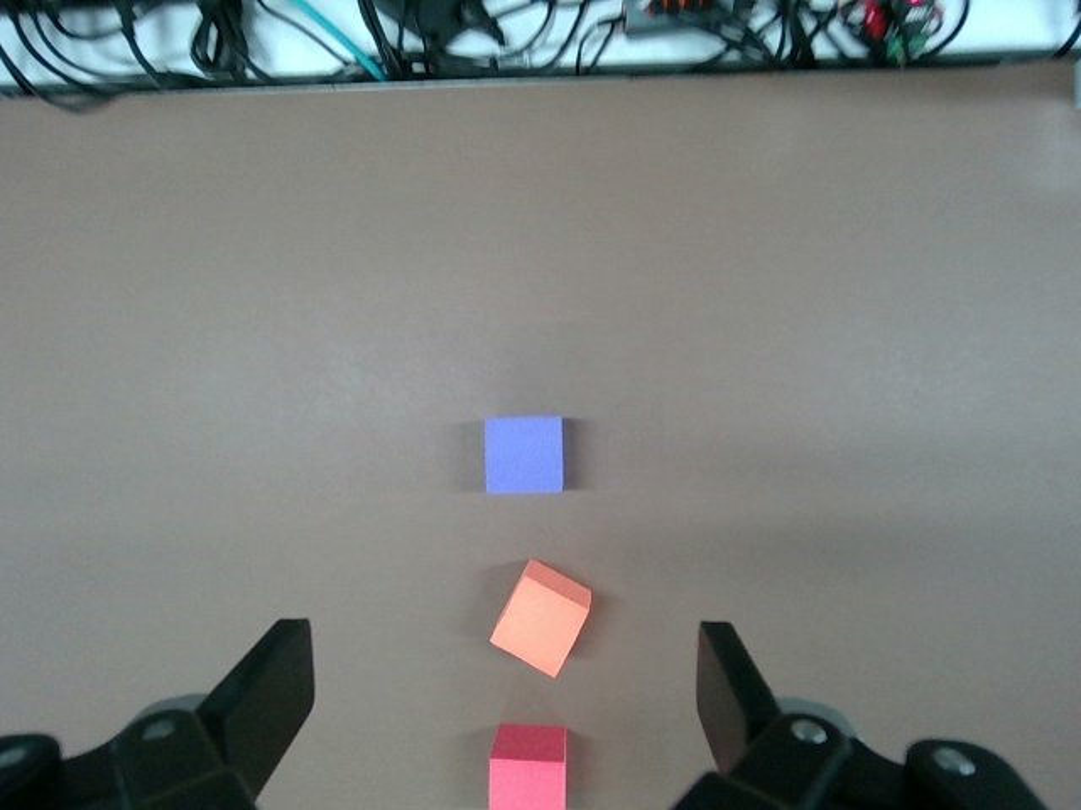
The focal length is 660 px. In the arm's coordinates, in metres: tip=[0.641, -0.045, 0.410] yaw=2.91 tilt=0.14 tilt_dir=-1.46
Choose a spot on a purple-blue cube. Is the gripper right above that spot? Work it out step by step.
Purple-blue cube: pixel (524, 446)
Spot straight below the gripper: (559, 504)
Offset right in the image ≈ -0.025 m
Offset up in the image ≈ 0.053 m
Image right, in the arm's axes = (cos(yaw), sin(yaw)) = (cos(2.91), sin(2.91)) = (-0.973, 0.230)
Image up, in the arm's axes = (-sin(yaw), cos(yaw)) = (-0.230, -0.973)
Move = offset right · image right + offset up · image up = -0.025 · (-0.973, 0.230) + 0.053 · (-0.230, -0.973) = (0.012, -0.057) m
Target = tip + move = (0.641, -0.045) + (0.012, -0.057) = (0.653, -0.102) m
Distance to move = √(0.012² + (-0.057)²) = 0.058 m
Lined up (within 0.02 m)? 0.058 ≥ 0.02, so no
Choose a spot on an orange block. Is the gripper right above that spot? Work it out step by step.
Orange block: pixel (546, 611)
Spot straight below the gripper: (559, 504)
Offset right in the image ≈ -0.011 m
Offset up in the image ≈ -0.079 m
Image right, in the arm's axes = (cos(yaw), sin(yaw)) = (cos(2.91), sin(2.91)) = (-0.973, 0.230)
Image up, in the arm's axes = (-sin(yaw), cos(yaw)) = (-0.230, -0.973)
Move = offset right · image right + offset up · image up = -0.011 · (-0.973, 0.230) + (-0.079) · (-0.230, -0.973) = (0.029, 0.074) m
Target = tip + move = (0.641, -0.045) + (0.029, 0.074) = (0.670, 0.029) m
Distance to move = √(0.029² + 0.074²) = 0.079 m
Lined up (within 0.02 m)? 0.079 ≥ 0.02, so no
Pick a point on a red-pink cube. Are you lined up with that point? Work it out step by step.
Red-pink cube: pixel (527, 763)
Spot straight below the gripper: (559, 504)
Offset right in the image ≈ -0.029 m
Offset up in the image ≈ -0.202 m
Image right, in the arm's axes = (cos(yaw), sin(yaw)) = (cos(2.91), sin(2.91)) = (-0.973, 0.230)
Image up, in the arm's axes = (-sin(yaw), cos(yaw)) = (-0.230, -0.973)
Move = offset right · image right + offset up · image up = -0.029 · (-0.973, 0.230) + (-0.202) · (-0.230, -0.973) = (0.075, 0.190) m
Target = tip + move = (0.641, -0.045) + (0.075, 0.190) = (0.716, 0.145) m
Distance to move = √(0.075² + 0.190²) = 0.204 m
Lined up (within 0.02 m)? 0.204 ≥ 0.02, so no
